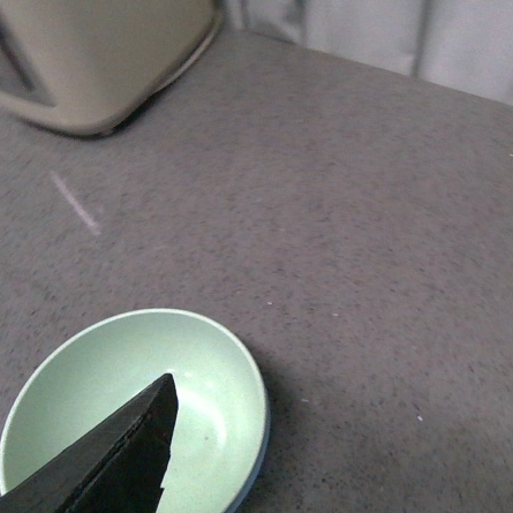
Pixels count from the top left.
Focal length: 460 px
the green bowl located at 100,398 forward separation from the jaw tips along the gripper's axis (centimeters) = 14
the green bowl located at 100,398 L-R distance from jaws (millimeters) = left: 147
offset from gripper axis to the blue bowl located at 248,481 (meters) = left: 0.04 / down: 0.13
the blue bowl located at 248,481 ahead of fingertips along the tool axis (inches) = 3
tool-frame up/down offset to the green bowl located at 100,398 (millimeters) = down: 138
